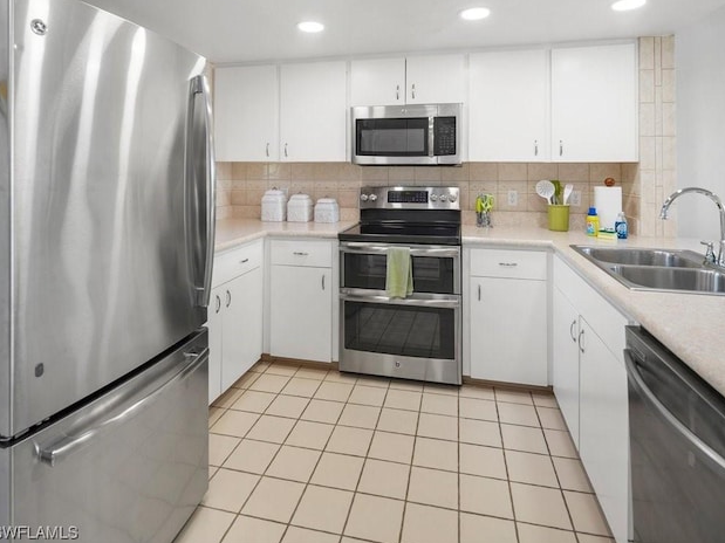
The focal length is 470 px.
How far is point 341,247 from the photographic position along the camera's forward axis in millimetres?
2882

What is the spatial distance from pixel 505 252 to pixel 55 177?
2.23m

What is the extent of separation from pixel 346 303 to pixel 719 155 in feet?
7.08

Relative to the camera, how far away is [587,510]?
173 cm

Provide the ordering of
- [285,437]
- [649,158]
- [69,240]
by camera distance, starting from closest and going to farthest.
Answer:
1. [69,240]
2. [285,437]
3. [649,158]

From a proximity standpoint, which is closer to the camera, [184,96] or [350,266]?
[184,96]

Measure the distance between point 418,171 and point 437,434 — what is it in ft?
6.02

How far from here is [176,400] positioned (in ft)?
4.88

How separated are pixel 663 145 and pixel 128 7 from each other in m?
2.99

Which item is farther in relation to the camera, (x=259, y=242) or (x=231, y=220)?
(x=231, y=220)

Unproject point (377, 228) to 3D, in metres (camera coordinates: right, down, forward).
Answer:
(0.10, -0.29, 3.21)

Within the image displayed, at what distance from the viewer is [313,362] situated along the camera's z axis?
3.05 metres

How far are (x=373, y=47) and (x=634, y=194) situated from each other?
6.05ft

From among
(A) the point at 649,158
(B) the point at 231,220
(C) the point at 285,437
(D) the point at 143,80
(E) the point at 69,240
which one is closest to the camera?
(E) the point at 69,240

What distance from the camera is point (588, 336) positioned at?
1.80 meters

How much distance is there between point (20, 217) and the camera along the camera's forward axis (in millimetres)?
915

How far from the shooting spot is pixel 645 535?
3.84 feet

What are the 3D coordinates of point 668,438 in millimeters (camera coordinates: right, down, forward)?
(671, 366, 1033)

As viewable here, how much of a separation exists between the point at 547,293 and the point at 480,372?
606 mm

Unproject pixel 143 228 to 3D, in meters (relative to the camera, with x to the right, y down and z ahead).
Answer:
(-0.60, -0.12, 1.29)

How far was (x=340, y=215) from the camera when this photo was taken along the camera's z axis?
3.52 metres

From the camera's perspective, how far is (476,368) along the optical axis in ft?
9.17

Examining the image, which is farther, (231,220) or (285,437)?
(231,220)
